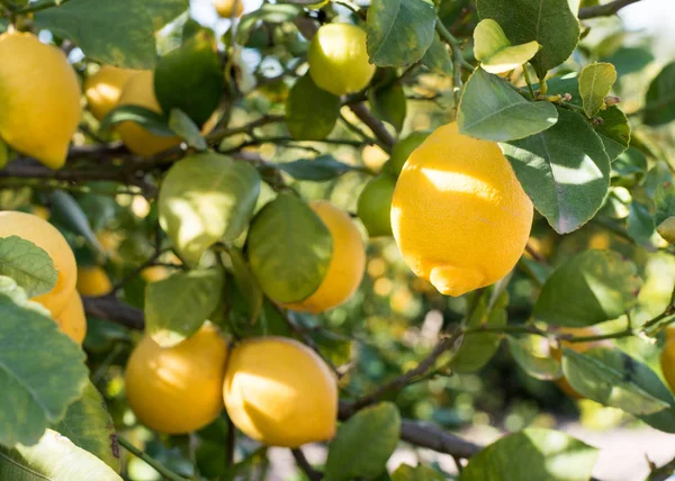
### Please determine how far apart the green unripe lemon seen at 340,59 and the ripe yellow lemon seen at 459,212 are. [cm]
18.4 centimetres

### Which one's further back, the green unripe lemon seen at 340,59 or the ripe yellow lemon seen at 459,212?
The green unripe lemon

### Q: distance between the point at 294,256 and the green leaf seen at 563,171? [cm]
25.9 centimetres

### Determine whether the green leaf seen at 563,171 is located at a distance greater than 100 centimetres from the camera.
Nope

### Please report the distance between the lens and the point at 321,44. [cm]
75.9 centimetres

